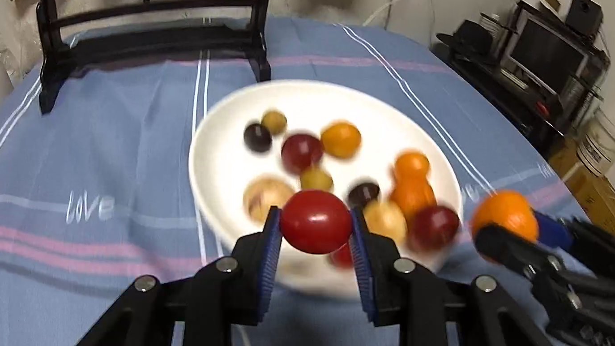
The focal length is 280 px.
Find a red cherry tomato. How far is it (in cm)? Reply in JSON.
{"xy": [315, 227], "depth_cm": 10.4}
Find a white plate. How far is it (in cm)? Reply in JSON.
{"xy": [220, 146], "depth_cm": 24.4}
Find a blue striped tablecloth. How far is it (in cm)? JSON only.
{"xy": [91, 137], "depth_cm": 22.7}
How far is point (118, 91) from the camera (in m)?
0.290
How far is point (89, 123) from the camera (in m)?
0.241
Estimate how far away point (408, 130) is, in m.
0.313
